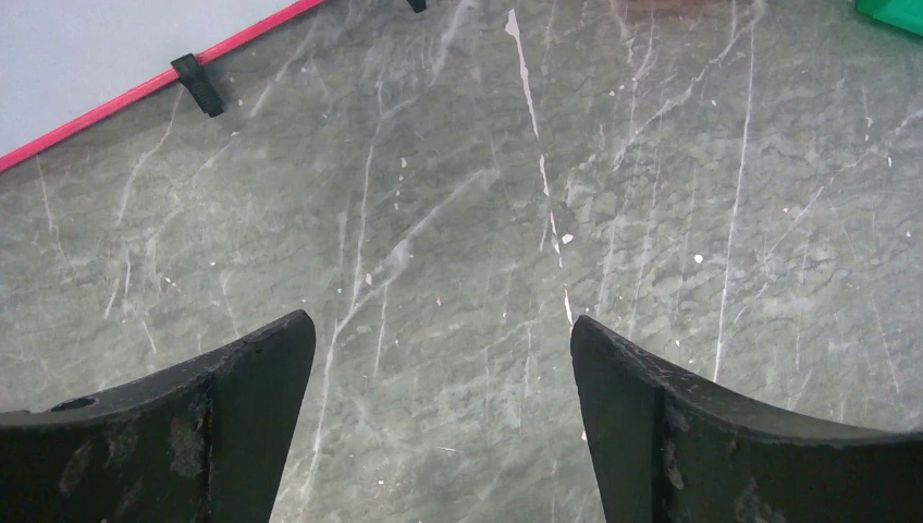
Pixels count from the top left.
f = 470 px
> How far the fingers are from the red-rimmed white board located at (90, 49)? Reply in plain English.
Around 253 millimeters to the red-rimmed white board.
